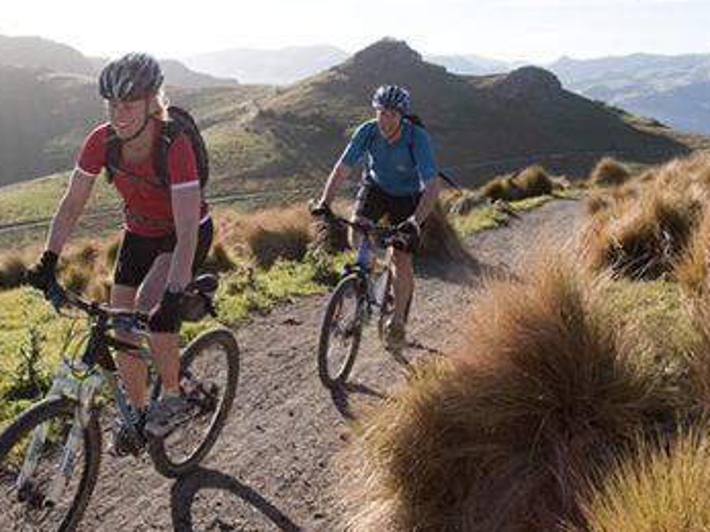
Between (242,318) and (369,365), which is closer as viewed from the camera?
(369,365)

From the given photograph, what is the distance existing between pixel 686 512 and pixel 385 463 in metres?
2.25

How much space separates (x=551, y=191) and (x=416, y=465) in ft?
87.3

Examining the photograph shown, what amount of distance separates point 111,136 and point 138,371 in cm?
185

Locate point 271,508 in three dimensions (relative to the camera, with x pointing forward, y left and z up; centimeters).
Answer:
(601, 70, -190)

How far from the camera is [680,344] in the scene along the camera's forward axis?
5.87m

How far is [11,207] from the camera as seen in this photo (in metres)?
66.2

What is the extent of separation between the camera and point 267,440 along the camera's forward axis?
284 inches

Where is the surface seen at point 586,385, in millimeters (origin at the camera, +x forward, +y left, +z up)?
(5209, -1498, -768)

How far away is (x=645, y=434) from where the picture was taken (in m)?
4.96

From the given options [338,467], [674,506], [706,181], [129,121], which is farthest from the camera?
[706,181]

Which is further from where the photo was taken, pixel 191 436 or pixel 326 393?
pixel 326 393

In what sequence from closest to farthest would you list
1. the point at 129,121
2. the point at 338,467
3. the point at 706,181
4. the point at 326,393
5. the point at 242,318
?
the point at 129,121, the point at 338,467, the point at 326,393, the point at 242,318, the point at 706,181

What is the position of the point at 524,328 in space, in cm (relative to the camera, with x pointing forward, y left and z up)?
(554, -119, -43)

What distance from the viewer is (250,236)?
1751cm

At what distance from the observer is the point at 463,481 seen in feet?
16.7

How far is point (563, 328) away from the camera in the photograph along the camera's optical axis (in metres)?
5.43

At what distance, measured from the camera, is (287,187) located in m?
68.0

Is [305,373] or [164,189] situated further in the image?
[305,373]

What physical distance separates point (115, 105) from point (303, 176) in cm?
7126

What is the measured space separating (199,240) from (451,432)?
2.30 metres

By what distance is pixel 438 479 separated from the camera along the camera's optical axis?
512cm

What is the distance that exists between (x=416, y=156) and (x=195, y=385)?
382cm
